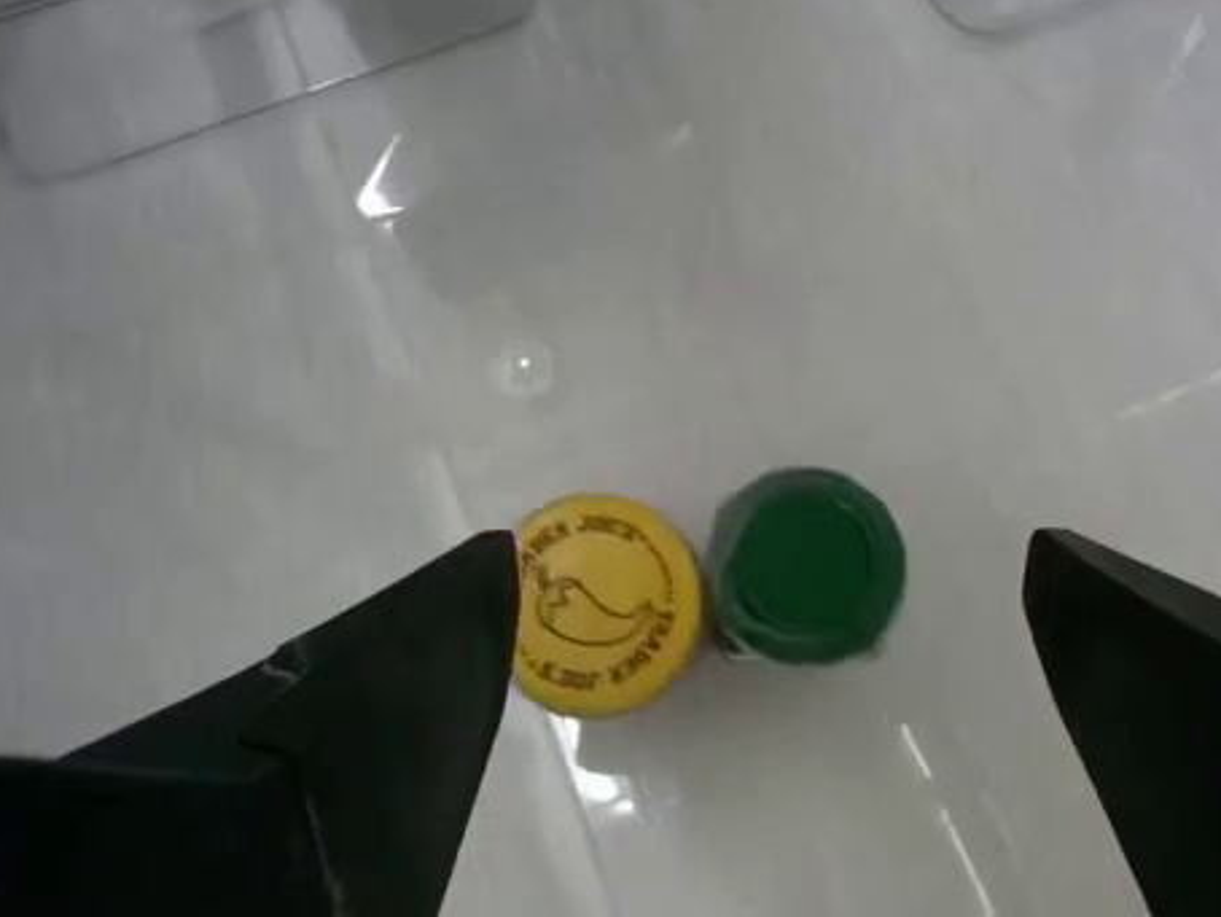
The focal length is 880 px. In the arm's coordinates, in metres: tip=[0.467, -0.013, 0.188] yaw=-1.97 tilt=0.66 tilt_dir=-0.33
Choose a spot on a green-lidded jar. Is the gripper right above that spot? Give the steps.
Green-lidded jar: pixel (808, 568)
Going straight down, the gripper lands at: (781, 630)
Gap right in the picture ≈ 0.006 m
Gap up in the picture ≈ 0.013 m
Picture right, in the arm's axes = (cos(yaw), sin(yaw)) = (cos(-1.97), sin(-1.97)) = (-0.389, -0.921)
Picture up, in the arm's axes = (-sin(yaw), cos(yaw)) = (0.921, -0.389)
Move = gap right × picture right + gap up × picture up = 0.006 × (-0.389, -0.921) + 0.013 × (0.921, -0.389) = (0.010, -0.011) m
Target = tip + move = (0.467, -0.013) + (0.010, -0.011) = (0.477, -0.024) m
Length of the move = √(0.010² + (-0.011)²) = 0.015 m
Lined up (within 0.02 m)? 0.015 < 0.02, so yes
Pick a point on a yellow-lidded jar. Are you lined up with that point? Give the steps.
Yellow-lidded jar: pixel (603, 603)
Going straight down, the gripper lands at: (781, 630)
Gap right in the picture ≈ -0.038 m
Gap up in the picture ≈ 0.006 m
Picture right, in the arm's axes = (cos(yaw), sin(yaw)) = (cos(-1.97), sin(-1.97)) = (-0.389, -0.921)
Picture up, in the arm's axes = (-sin(yaw), cos(yaw)) = (0.921, -0.389)
Move = gap right × picture right + gap up × picture up = -0.038 × (-0.389, -0.921) + 0.006 × (0.921, -0.389) = (0.020, 0.033) m
Target = tip + move = (0.467, -0.013) + (0.020, 0.033) = (0.487, 0.020) m
Length of the move = √(0.020² + 0.033²) = 0.039 m
Lined up (within 0.02 m)? 0.039 ≥ 0.02, so no
